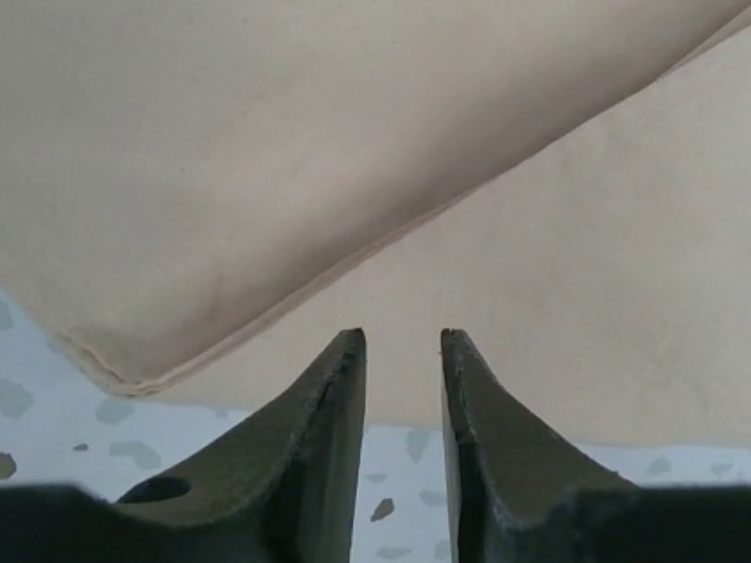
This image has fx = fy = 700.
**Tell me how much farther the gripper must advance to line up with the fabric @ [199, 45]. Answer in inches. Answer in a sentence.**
The fingertips would draw even with the fabric @ [199, 45] after a forward move of 4.6 inches.

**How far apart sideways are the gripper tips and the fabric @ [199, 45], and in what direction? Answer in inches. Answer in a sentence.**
For the fingers to line up with the fabric @ [199, 45], the hand should shift 2.8 inches to the left.

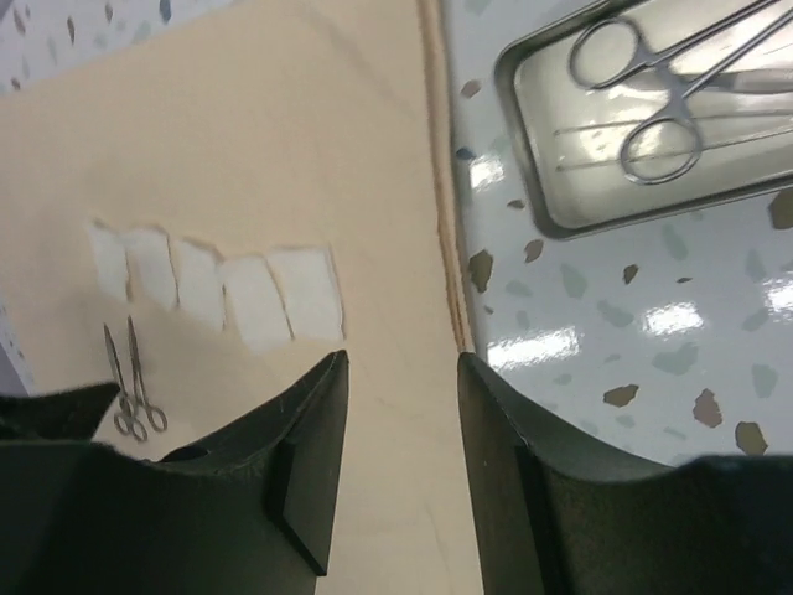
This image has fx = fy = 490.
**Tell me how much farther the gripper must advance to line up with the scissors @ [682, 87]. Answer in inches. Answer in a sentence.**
The fingertips would draw even with the scissors @ [682, 87] after a forward move of 4.5 inches.

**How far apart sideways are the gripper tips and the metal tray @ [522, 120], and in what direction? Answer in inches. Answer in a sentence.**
For the fingers to line up with the metal tray @ [522, 120], the hand should shift 2.2 inches to the right.

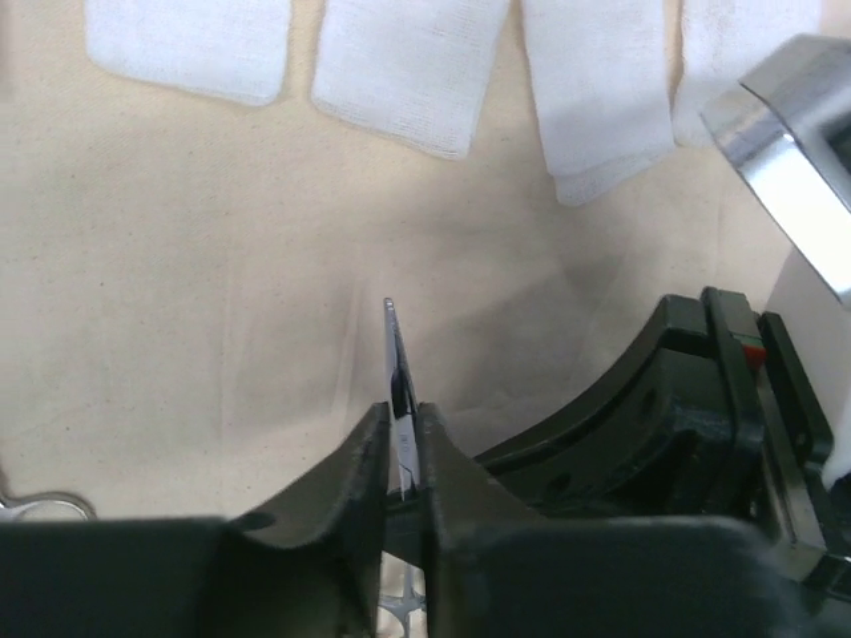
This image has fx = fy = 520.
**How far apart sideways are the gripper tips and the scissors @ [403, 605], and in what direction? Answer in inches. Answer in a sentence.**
For the fingers to line up with the scissors @ [403, 605], the hand should shift 0.2 inches to the left.

